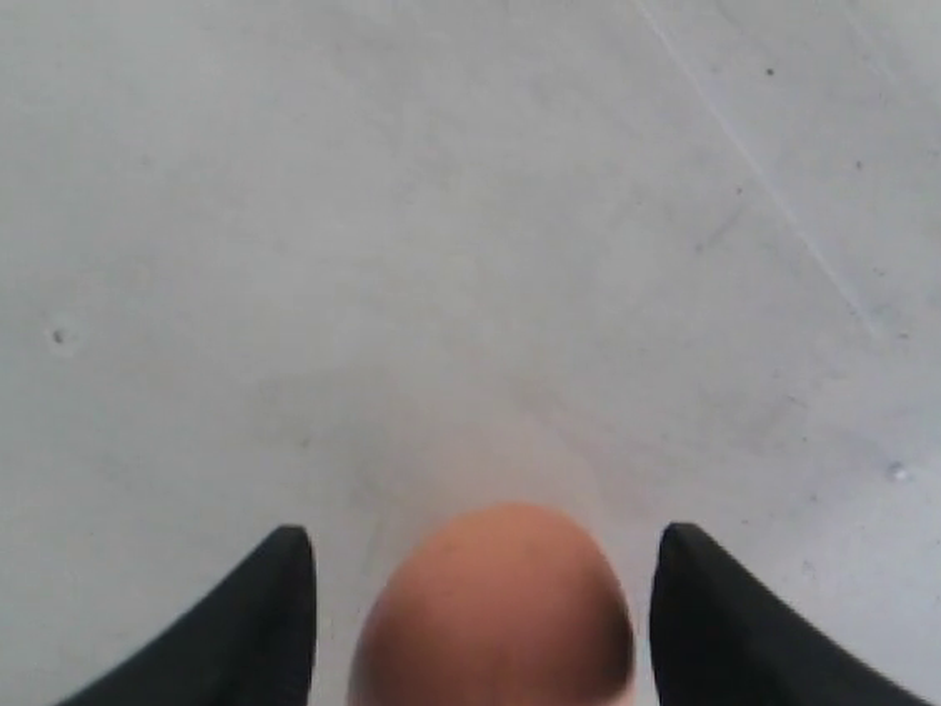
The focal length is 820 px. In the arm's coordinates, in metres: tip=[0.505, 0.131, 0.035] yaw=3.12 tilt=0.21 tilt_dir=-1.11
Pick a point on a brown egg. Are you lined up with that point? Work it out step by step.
Brown egg: pixel (490, 690)
Spot straight below the gripper: (486, 585)
Gap right in the picture ≈ 0.001 m
Gap up in the picture ≈ -0.007 m
Picture right, in the arm's axes = (cos(yaw), sin(yaw)) = (cos(3.12), sin(3.12)) = (-1.000, 0.022)
Picture up, in the arm's axes = (-sin(yaw), cos(yaw)) = (-0.022, -1.000)
Move = gap right · picture right + gap up · picture up = 0.001 · (-1.000, 0.022) + (-0.007) · (-0.022, -1.000) = (-0.001, 0.007) m
Target = tip + move = (0.505, 0.131) + (-0.001, 0.007) = (0.504, 0.138) m
Length of the move = √((-0.001)² + 0.007²) = 0.007 m
Lined up (within 0.02 m)? 0.007 < 0.02, so yes
